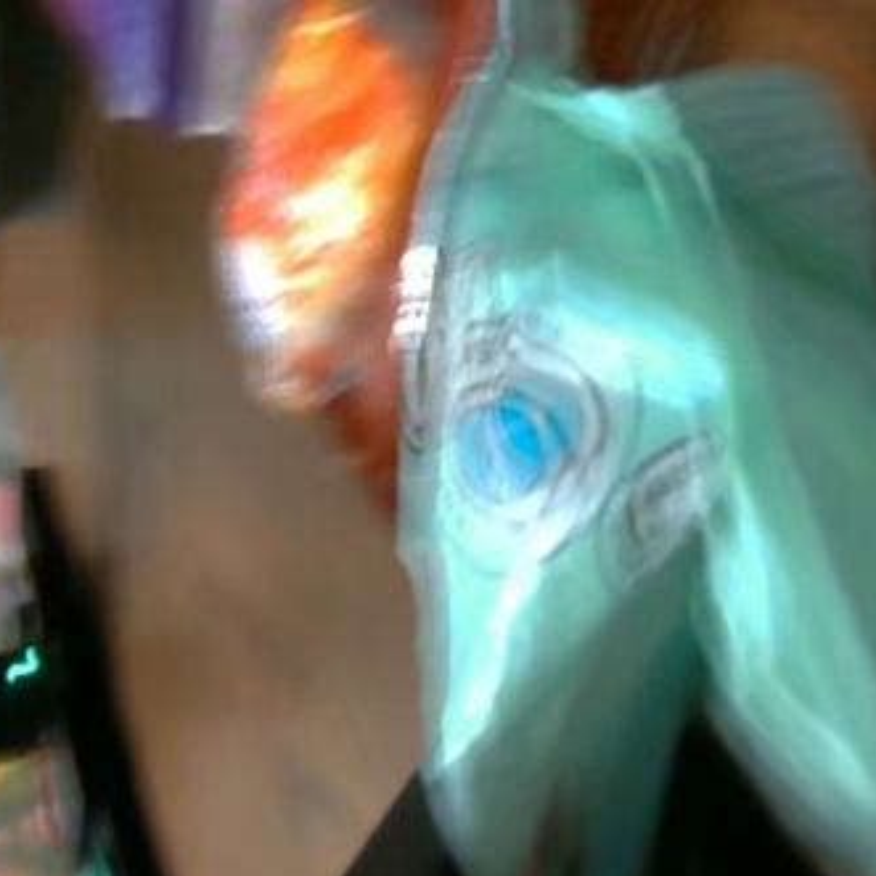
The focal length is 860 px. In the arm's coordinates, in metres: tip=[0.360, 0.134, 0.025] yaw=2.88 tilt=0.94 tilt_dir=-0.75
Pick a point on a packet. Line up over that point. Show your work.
Packet: pixel (697, 506)
Spot straight below the gripper: (775, 713)
Gap right in the image ≈ 0.025 m, after correcting for the viewing angle (in raw pixels, the point is left of the landing spot)
Gap up in the image ≈ 0.033 m
Image right, in the arm's axes = (cos(yaw), sin(yaw)) = (cos(2.88), sin(2.88)) = (-0.966, 0.259)
Image up, in the arm's axes = (-sin(yaw), cos(yaw)) = (-0.259, -0.966)
Move = gap right × image right + gap up × image up = 0.025 × (-0.966, 0.259) + 0.033 × (-0.259, -0.966) = (-0.033, -0.025) m
Goal = tip + move = (0.360, 0.134) + (-0.033, -0.025) = (0.327, 0.109) m
Distance to move = √((-0.033)² + (-0.025)²) = 0.041 m
Lined up to begin with (within 0.02 m)? 0.041 ≥ 0.02, so no
